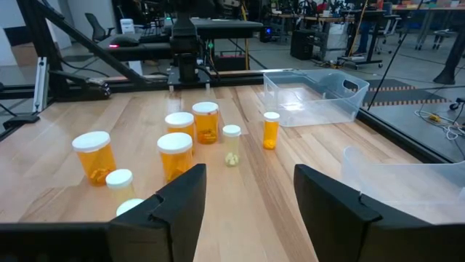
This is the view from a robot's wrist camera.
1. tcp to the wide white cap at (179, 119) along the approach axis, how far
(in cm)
25.8 centimetres
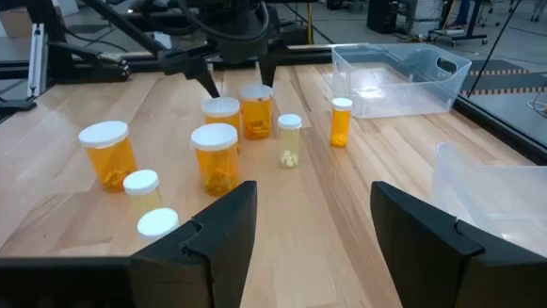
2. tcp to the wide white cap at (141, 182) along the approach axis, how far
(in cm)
12.6 centimetres
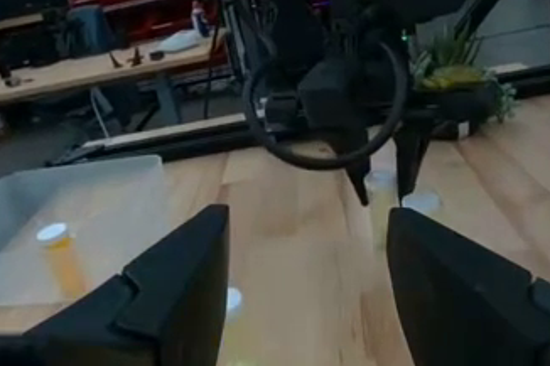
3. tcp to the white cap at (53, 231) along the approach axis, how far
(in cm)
31.9 centimetres
